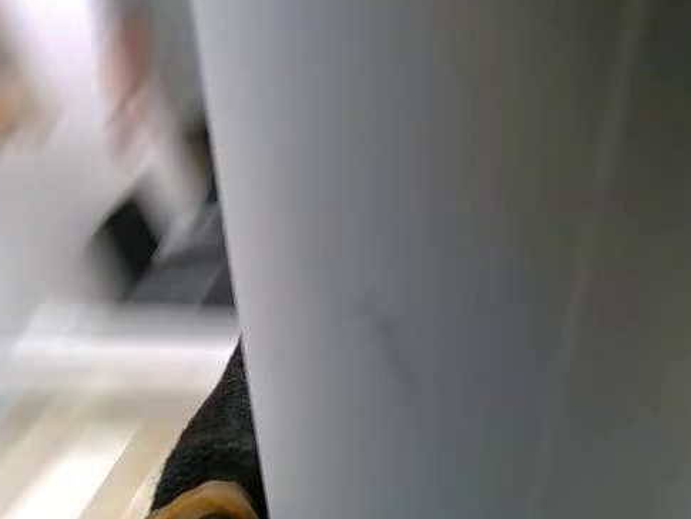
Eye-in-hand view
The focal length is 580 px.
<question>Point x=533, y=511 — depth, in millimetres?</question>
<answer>55mm</answer>
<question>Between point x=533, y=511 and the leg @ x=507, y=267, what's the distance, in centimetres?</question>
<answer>2.6cm</answer>
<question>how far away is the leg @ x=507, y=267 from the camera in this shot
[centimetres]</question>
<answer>4.5cm</answer>
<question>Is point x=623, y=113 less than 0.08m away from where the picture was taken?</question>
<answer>yes</answer>
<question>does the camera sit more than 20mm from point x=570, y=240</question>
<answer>yes</answer>
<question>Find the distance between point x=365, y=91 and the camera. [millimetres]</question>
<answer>43mm</answer>
